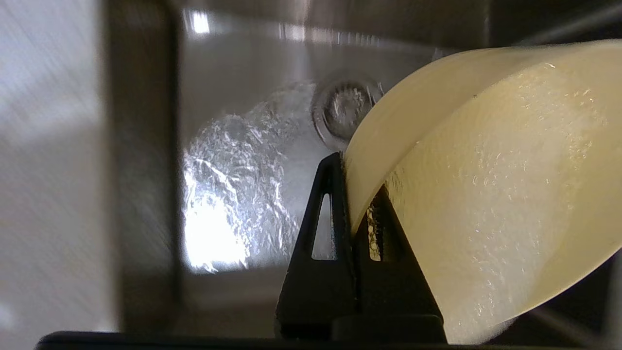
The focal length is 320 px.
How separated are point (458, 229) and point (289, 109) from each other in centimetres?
33.2

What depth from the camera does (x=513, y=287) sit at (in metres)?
0.15

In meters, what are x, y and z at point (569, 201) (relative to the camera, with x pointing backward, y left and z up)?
(-0.146, -0.120, -0.011)

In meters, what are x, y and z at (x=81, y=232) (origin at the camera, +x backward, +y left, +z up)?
(-0.229, 0.170, -0.040)

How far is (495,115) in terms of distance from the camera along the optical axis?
5.48 inches

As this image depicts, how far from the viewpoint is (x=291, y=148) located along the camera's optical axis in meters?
0.46

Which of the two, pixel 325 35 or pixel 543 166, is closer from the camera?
pixel 543 166

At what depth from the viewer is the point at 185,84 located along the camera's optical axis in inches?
16.33

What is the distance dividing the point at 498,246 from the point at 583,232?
0.04 metres

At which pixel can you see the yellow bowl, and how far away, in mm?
[491, 194], 156 mm

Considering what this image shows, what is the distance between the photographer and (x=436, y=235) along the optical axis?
16.1 cm

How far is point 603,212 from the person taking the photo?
0.447 feet

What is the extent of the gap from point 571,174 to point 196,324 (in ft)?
1.37

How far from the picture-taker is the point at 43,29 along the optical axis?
8.44 inches

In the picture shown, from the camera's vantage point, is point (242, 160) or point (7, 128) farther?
point (242, 160)

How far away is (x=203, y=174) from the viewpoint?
0.43 meters

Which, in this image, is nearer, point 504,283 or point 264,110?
point 504,283
